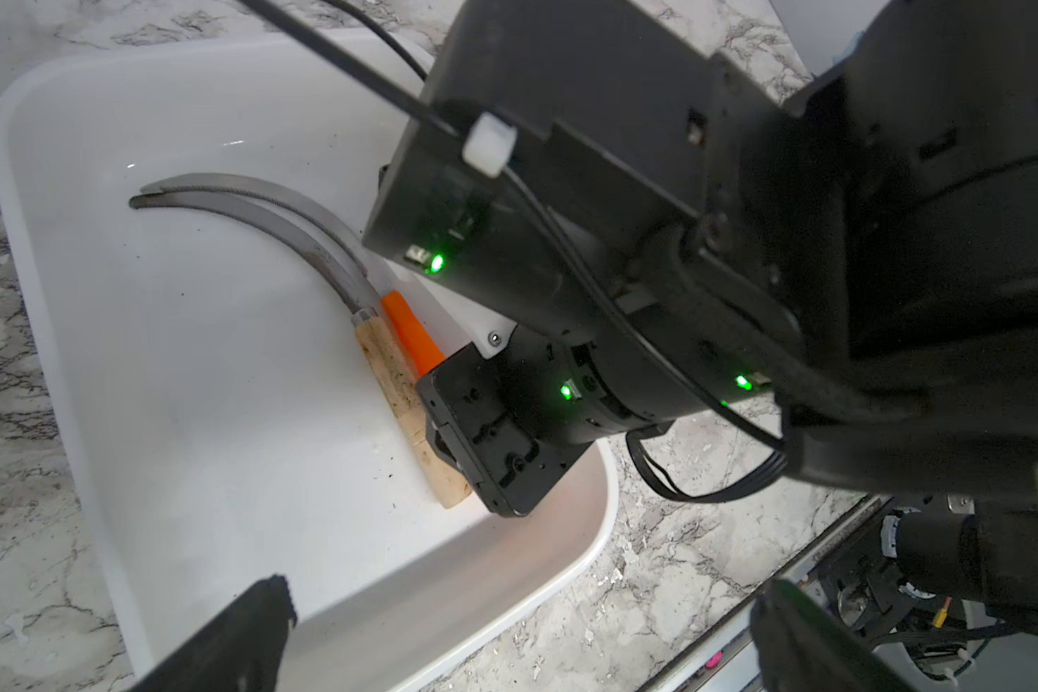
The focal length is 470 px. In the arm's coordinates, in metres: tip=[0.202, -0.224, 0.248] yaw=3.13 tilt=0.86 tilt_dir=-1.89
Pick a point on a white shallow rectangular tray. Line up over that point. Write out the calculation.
White shallow rectangular tray: at (247, 470)
Where the gripper would land: (391, 535)
Gap right in the picture ≈ -0.089 m
Gap up in the picture ≈ 0.036 m
Picture right, in the arm's axes = (cos(yaw), sin(yaw)) = (cos(3.13), sin(3.13)) = (-1.000, 0.012)
Picture up, in the arm's axes = (-sin(yaw), cos(yaw)) = (-0.012, -1.000)
Move = gap right × picture right + gap up × picture up = -0.089 × (-1.000, 0.012) + 0.036 × (-0.012, -1.000) = (0.089, -0.037) m
Goal = tip + move = (0.202, -0.224) + (0.089, -0.037) = (0.291, -0.261) m
Distance to move = √(0.089² + (-0.037)²) = 0.096 m
Lined up to begin with (within 0.02 m)? 0.096 ≥ 0.02, so no
